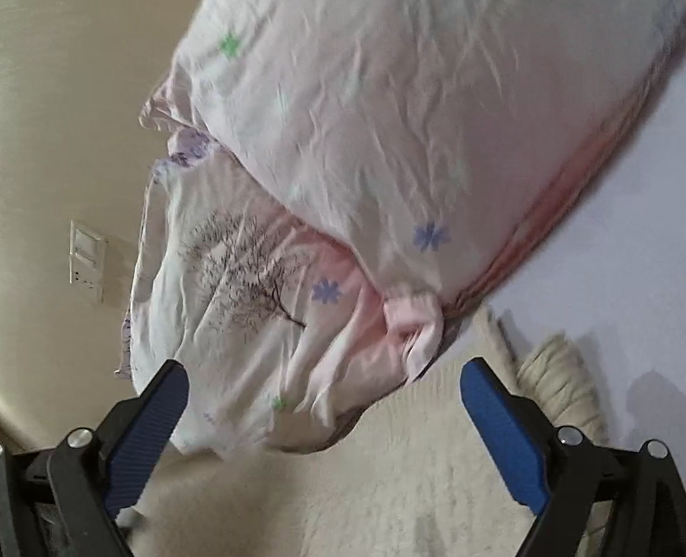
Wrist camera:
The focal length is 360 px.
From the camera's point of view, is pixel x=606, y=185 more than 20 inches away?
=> No
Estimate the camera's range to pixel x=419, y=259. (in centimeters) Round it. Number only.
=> 25
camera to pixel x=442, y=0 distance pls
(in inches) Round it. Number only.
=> 5
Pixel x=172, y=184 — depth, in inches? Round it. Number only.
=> 13
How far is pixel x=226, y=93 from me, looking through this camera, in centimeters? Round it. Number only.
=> 24
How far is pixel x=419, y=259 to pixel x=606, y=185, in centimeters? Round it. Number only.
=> 14
